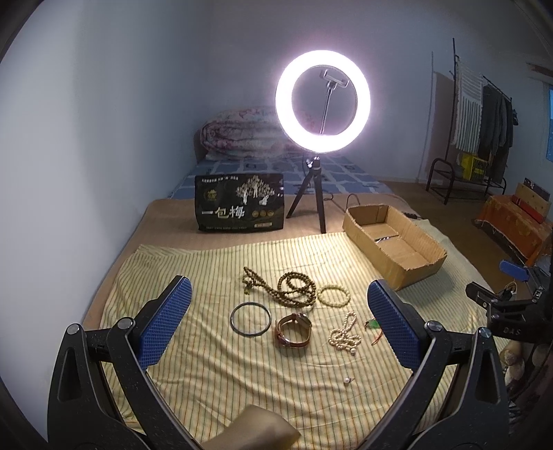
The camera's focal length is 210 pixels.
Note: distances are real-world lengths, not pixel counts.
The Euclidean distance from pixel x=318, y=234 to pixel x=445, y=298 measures 36 cm.
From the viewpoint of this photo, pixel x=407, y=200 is 161 cm away.
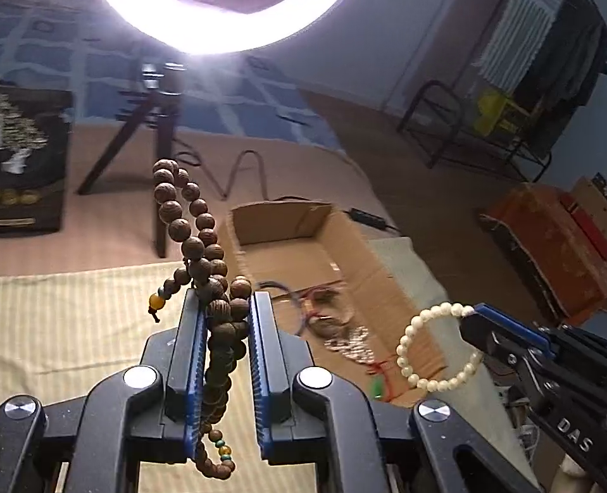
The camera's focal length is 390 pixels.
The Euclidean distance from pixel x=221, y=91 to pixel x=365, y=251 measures 51 cm.
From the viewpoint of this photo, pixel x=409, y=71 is 208 cm away.
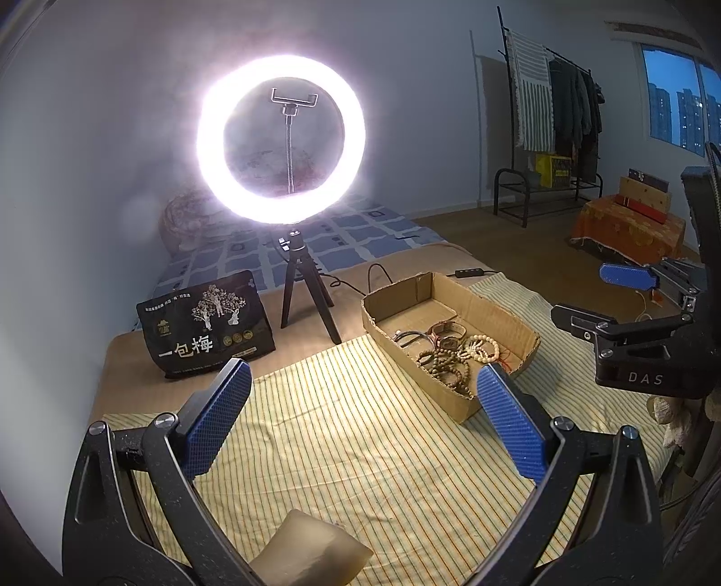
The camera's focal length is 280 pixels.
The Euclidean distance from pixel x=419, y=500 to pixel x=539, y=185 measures 223 cm.
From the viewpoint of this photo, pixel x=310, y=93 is 33 cm away.
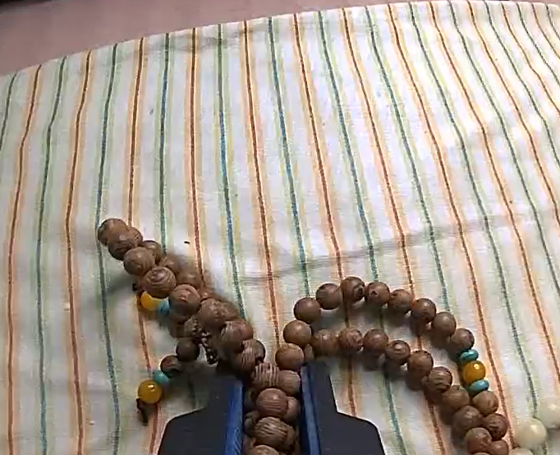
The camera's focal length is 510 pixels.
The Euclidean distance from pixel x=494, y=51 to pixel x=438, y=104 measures 5 cm.
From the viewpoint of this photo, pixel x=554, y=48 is 19 cm away.
